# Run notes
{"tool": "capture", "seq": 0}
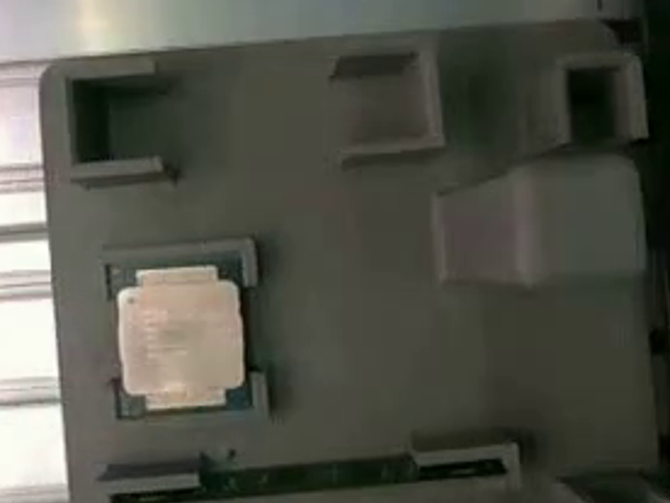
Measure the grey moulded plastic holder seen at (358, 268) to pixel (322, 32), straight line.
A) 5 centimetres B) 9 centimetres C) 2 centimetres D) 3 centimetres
B
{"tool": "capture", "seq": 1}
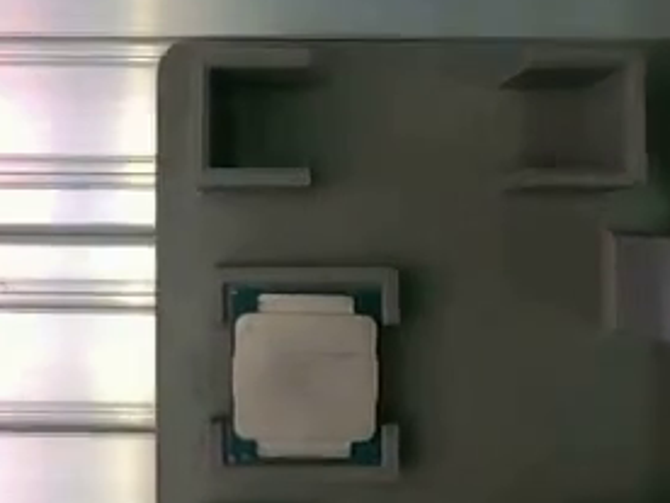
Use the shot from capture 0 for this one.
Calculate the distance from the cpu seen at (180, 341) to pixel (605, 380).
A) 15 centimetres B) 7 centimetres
A
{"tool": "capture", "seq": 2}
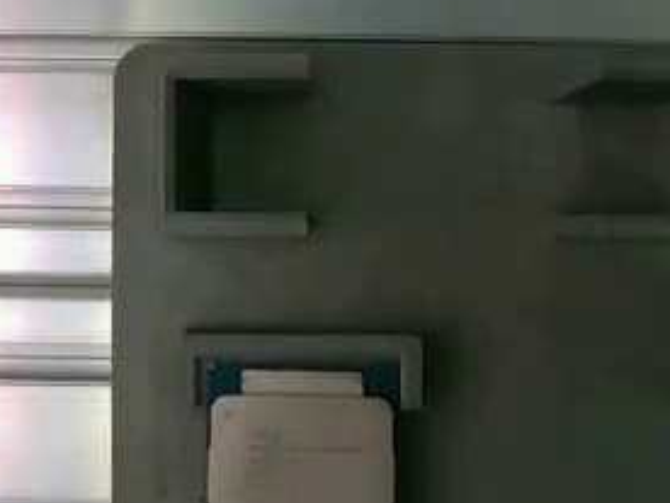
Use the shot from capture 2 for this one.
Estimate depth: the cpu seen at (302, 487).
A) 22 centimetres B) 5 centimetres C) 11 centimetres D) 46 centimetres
A
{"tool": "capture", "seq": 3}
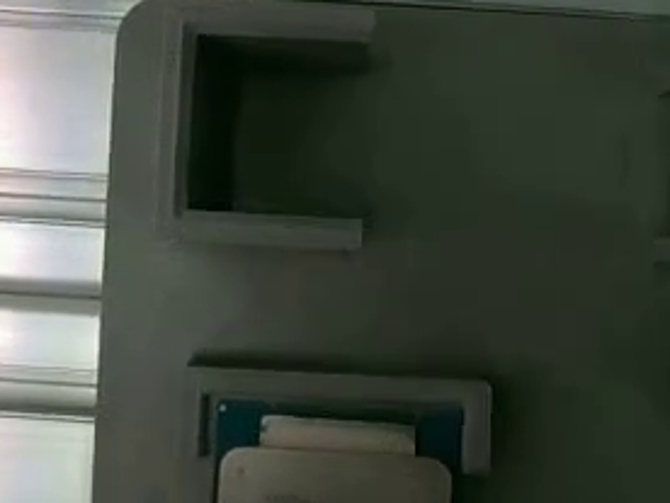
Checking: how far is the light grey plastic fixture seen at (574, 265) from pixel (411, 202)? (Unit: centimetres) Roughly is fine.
3 centimetres
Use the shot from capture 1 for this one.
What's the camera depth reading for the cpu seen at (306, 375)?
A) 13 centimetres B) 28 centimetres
B
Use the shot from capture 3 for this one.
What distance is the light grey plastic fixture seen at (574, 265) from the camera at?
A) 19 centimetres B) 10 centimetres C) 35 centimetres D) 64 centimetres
A
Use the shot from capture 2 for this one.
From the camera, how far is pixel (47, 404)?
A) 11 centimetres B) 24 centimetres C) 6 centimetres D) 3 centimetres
B
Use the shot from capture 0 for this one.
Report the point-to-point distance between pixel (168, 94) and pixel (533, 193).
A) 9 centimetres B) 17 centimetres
B
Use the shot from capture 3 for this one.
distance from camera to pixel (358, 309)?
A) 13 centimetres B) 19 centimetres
B
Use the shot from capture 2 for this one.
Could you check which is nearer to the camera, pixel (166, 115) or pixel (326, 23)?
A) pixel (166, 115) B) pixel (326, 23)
A
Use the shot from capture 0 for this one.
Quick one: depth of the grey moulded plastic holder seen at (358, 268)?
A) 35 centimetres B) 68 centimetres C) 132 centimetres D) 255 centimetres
A
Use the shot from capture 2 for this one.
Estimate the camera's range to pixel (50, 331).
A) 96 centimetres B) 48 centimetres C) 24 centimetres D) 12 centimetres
C
